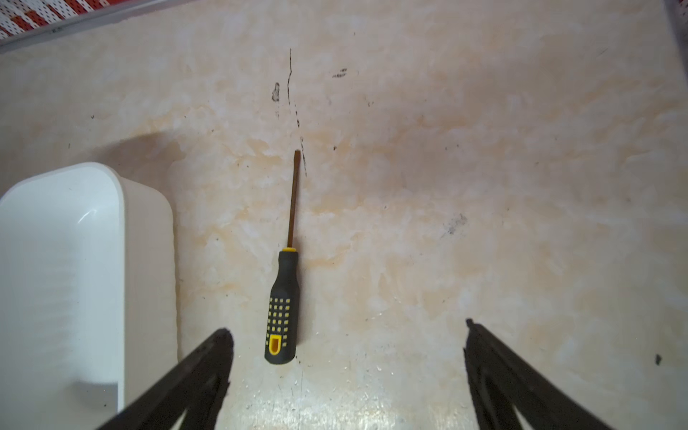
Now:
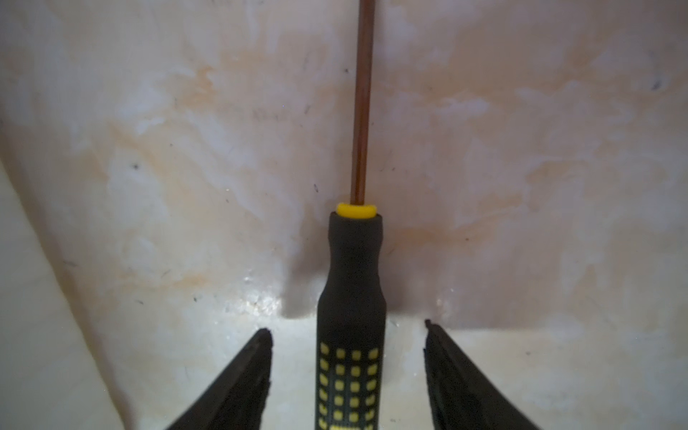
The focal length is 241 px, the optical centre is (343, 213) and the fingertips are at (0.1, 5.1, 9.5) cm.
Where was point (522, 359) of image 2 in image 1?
[364, 323]
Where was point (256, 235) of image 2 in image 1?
[255, 264]
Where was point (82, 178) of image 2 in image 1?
[197, 244]
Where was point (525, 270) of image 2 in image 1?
[357, 276]
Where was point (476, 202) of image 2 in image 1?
[334, 248]
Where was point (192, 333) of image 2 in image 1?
[222, 313]
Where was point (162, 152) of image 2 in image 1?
[227, 233]
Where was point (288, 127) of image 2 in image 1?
[271, 224]
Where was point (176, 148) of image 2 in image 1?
[233, 232]
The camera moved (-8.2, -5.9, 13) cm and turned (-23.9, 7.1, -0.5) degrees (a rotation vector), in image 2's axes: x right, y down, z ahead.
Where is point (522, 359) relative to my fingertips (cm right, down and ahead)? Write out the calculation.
Match in image 1: (364, 323)
Lens distortion: small
Corrected for the turn = (364, 323) rotated by (23.9, -7.1, 0.5) degrees = (333, 215)
Parallax in x = 333 - 522 = -189 px
Pixels from centre = 333 - 343 = -10 px
Depth = (focal length × move right - pixels from centre × move ahead) / parallax = (241 × (-8.2) - (-10) × 13) / (-189) = (-1976.2 - (-130)) / (-189) = -1846.2 / (-189) = 9.8 cm
Right of the camera ≈ 7.3 cm
Down from the camera ≈ 5.6 cm
Offset = (right, down, depth) - fingertips = (7.3, 5.6, 9.8) - (0.1, 5.1, 9.5) = (7.2, 0.5, 0.3) cm
Between the fingers? no
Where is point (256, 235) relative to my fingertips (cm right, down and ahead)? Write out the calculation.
Match in image 1: (255, 264)
Lens distortion: small, but non-square pixels can throw off triangulation
Depth ≈ 9.3 cm
Right of the camera = (x - centre x) × depth / focal length = (256 - 343) × 9.3 / 241 = -3.4 cm
Down from the camera = (y - centre y) × depth / focal length = (235 - 213) × 9.3 / 241 = 0.8 cm
Offset = (right, down, depth) - fingertips = (-3.4, 0.8, 9.3) - (0.1, 5.1, 9.5) = (-3.5, -4.3, -0.2) cm
Between the fingers? no
